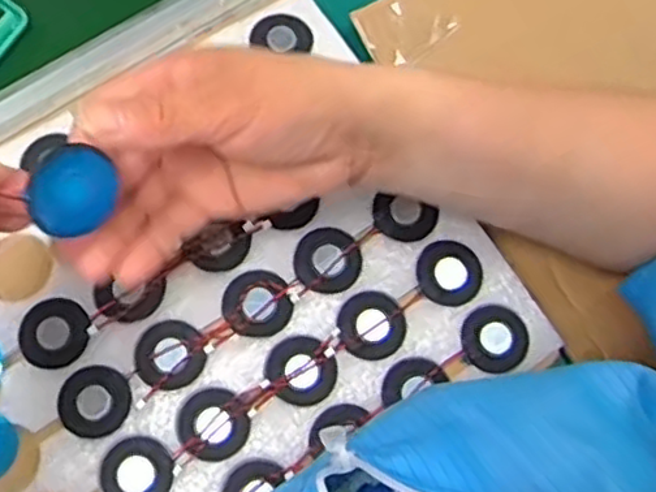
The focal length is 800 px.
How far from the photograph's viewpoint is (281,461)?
14.82 inches

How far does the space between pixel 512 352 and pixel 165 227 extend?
18.2 cm

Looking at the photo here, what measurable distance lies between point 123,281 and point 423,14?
262 millimetres

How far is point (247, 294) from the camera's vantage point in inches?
15.62

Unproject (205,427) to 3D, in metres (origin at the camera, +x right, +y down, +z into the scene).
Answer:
(-0.058, 0.086, 0.378)

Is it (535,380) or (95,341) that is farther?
(95,341)

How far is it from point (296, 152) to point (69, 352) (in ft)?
0.519

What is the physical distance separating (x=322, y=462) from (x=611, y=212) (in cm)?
18.0

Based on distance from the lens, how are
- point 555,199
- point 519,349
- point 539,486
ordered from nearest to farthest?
point 539,486 → point 555,199 → point 519,349

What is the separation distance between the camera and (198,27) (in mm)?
490

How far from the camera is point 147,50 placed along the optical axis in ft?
1.574

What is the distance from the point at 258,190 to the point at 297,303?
0.237 ft

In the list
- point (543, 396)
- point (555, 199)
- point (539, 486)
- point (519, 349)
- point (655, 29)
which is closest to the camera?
point (539, 486)

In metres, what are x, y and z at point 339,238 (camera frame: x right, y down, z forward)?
(0.006, -0.004, 0.408)

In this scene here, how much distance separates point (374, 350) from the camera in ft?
1.292

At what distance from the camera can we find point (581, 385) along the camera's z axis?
1.085 feet

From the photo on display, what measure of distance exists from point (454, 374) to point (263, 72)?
184 millimetres

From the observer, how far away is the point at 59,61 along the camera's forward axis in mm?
491

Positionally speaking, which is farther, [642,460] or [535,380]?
[535,380]

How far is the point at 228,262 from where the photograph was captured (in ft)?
1.319

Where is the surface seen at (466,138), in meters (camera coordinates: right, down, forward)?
(0.059, -0.046, 0.337)

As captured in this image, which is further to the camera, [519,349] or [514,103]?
[519,349]

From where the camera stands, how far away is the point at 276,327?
392 millimetres
